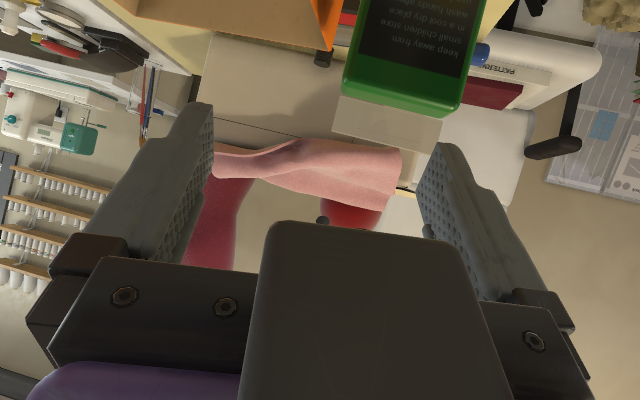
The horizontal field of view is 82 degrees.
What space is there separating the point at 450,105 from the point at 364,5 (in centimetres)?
7.9

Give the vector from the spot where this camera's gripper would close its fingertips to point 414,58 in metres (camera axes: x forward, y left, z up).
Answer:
(0.064, -0.056, 0.064)

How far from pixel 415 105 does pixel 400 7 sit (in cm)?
5.8

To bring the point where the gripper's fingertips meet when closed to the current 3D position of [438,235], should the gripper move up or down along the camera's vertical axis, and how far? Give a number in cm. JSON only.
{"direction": "down", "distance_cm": 3.4}

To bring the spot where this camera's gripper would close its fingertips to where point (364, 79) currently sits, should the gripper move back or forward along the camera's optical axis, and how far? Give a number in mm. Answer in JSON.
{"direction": "forward", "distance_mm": 64}

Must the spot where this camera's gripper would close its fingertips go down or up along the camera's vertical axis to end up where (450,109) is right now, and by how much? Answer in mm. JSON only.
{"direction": "up", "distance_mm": 34}

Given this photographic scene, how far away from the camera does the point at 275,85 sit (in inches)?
25.36

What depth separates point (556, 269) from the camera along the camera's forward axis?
5.671ft

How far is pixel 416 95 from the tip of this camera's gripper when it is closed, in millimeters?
96

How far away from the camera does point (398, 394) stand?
39 millimetres

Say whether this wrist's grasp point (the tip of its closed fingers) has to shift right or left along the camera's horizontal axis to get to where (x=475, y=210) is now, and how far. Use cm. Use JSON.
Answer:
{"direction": "right", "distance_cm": 5.0}

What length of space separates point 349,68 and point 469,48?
0.073 meters

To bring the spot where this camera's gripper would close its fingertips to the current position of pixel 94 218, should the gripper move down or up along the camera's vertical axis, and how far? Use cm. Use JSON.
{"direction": "down", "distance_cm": 2.5}

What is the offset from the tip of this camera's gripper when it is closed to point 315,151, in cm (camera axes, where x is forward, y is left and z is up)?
(43.9, 0.8, 5.8)

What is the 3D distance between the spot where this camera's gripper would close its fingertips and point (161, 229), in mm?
81

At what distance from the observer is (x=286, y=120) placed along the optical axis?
25.29 inches

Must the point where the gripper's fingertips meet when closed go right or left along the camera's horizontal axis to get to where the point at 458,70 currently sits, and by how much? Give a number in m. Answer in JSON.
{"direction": "right", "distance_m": 0.082}

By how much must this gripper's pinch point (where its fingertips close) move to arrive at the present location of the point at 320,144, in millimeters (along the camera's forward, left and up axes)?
(453, 0, 71)

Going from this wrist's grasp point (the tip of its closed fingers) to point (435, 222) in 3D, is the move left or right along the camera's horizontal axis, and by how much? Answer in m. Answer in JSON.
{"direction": "right", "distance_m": 0.044}

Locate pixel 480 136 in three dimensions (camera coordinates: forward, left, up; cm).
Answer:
(141.9, -61.9, 24.5)
